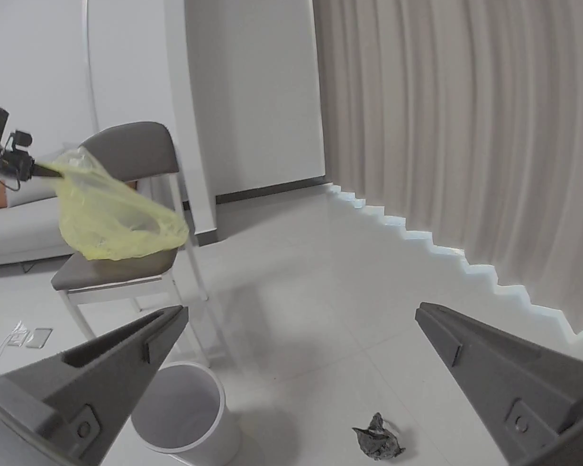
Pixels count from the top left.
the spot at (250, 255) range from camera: 1.43 m.
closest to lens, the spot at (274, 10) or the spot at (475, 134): The spot at (475, 134).
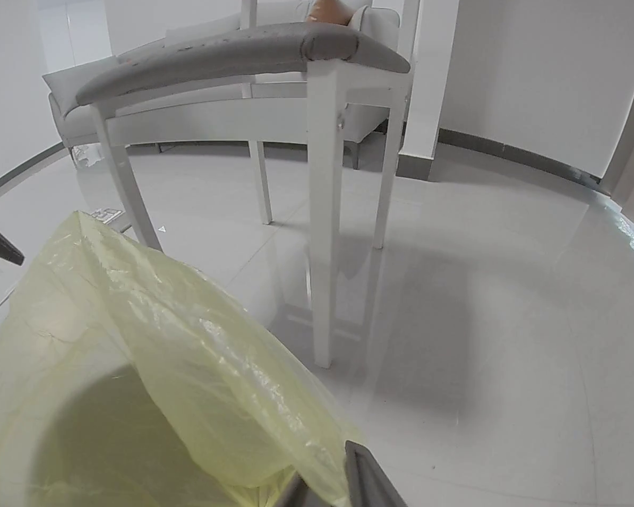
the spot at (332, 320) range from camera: 0.37 m.
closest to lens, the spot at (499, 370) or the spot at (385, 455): The spot at (385, 455).
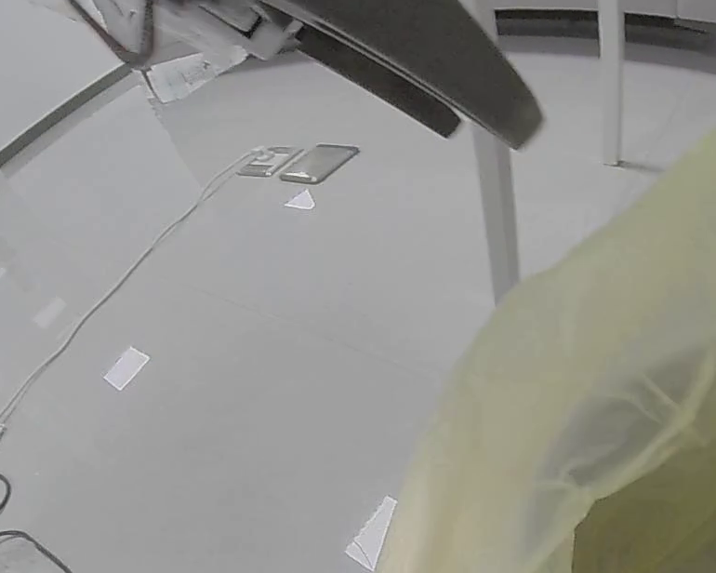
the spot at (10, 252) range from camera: 1.36 m.
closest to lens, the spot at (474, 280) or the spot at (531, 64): The spot at (474, 280).
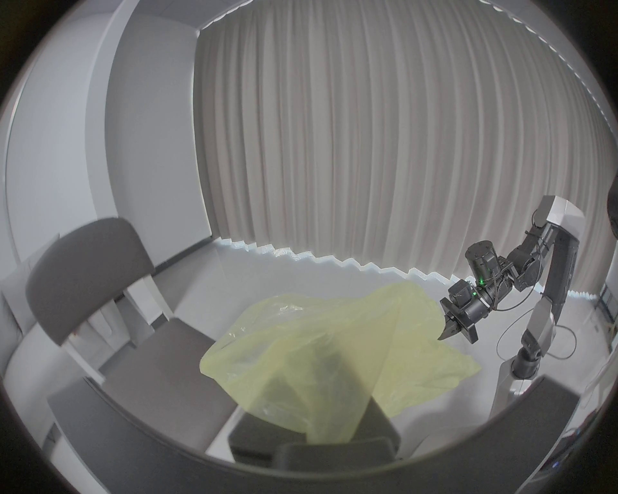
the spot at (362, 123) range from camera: 0.98 m.
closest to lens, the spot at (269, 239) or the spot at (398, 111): The spot at (398, 111).
